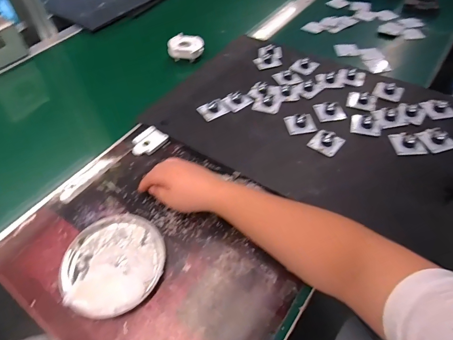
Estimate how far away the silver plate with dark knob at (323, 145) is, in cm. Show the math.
Edge pixels: (314, 135), (338, 151)
Actual span ≈ 4.6 cm
Span in pixels = √((338 - 314)² + (151 - 135)²) = 29 px
Focal length ≈ 310 px
Depth = focal length × actual span / span in pixels = 310 × 4.6 / 29 = 49.2 cm
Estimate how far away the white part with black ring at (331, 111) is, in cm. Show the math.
Edge pixels: (315, 114), (343, 110)
Actual span ≈ 4.8 cm
Span in pixels = √((343 - 315)² + (114 - 110)²) = 28 px
Depth = focal length × actual span / span in pixels = 310 × 4.8 / 28 = 53.1 cm
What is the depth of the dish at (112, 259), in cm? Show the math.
Edge pixels: (60, 264), (165, 264)
Actual span ≈ 13.2 cm
Span in pixels = 165 - 60 = 105 px
Depth = focal length × actual span / span in pixels = 310 × 13.2 / 105 = 39.0 cm
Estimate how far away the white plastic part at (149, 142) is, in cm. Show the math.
Edge pixels: (133, 154), (161, 131)
Actual span ≈ 6.0 cm
Span in pixels = √((161 - 133)² + (154 - 131)²) = 36 px
Depth = focal length × actual span / span in pixels = 310 × 6.0 / 36 = 51.7 cm
